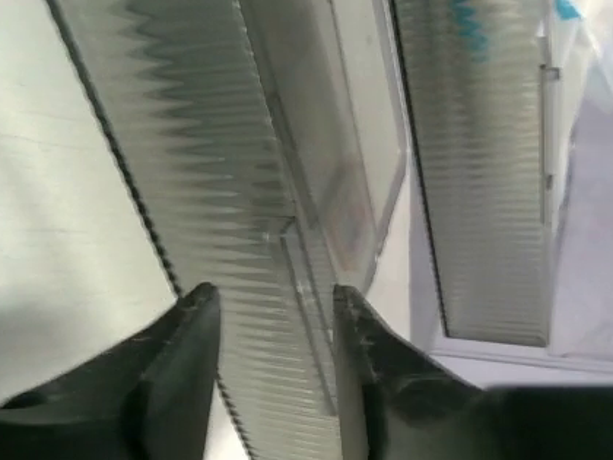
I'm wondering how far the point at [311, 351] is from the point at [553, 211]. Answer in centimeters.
About 12.3 cm.

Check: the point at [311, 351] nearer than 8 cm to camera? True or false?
False.

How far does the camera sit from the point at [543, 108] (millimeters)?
About 196 mm.

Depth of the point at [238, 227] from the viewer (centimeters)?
About 14.3 cm.

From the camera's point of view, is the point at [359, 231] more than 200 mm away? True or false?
True.

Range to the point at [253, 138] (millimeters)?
About 128 mm.

